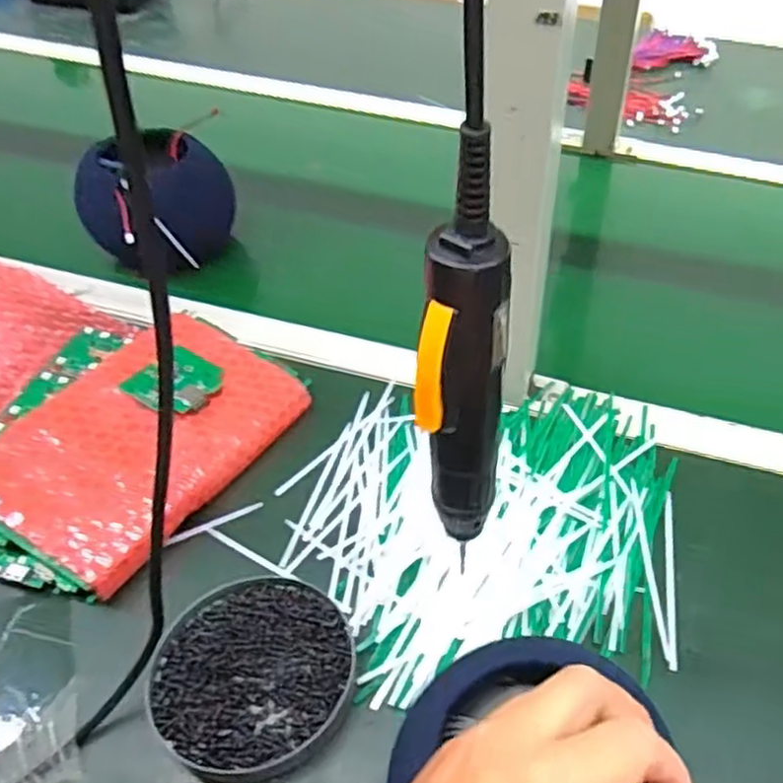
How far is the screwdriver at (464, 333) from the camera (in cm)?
30.0
